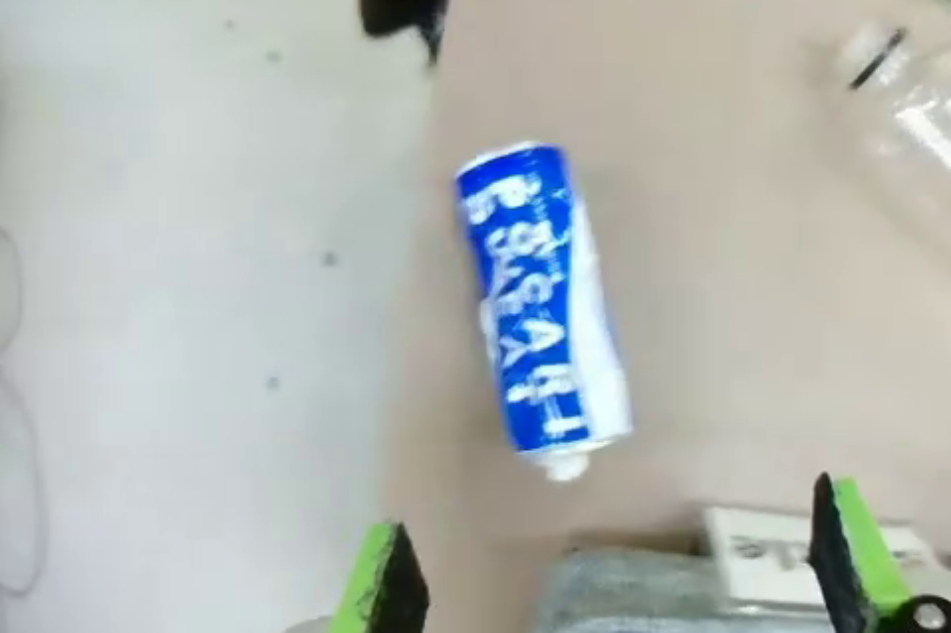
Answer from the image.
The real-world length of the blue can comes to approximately 138 millimetres.
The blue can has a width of 53 millimetres.
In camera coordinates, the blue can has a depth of 293 millimetres.
